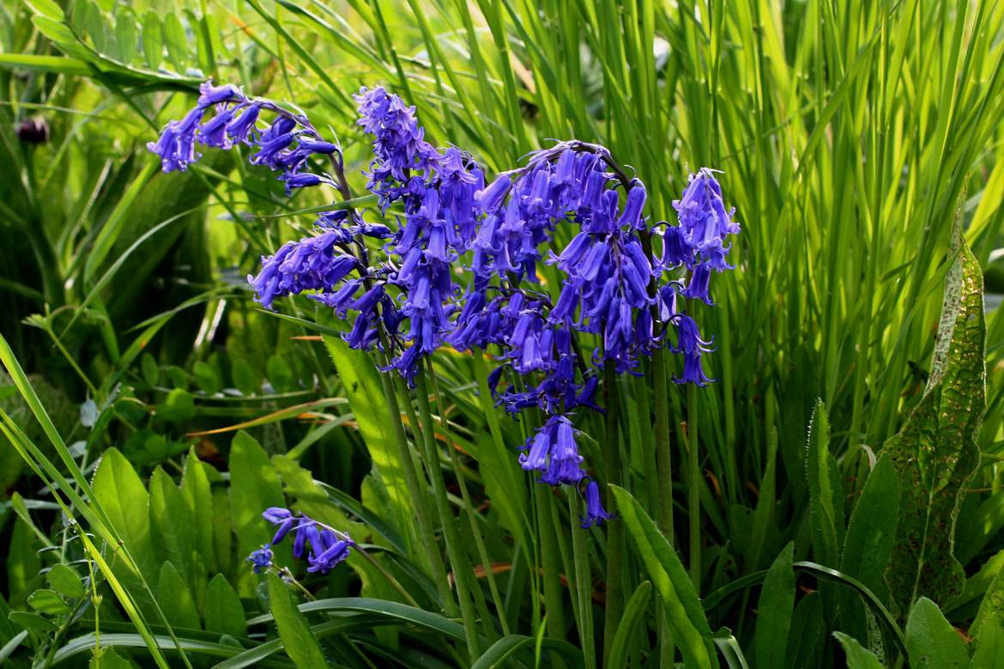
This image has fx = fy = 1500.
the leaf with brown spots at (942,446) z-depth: 71.4 cm
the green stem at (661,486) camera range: 64.5 cm
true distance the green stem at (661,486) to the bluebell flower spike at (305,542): 20.5 cm
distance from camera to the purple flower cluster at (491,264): 60.7 cm
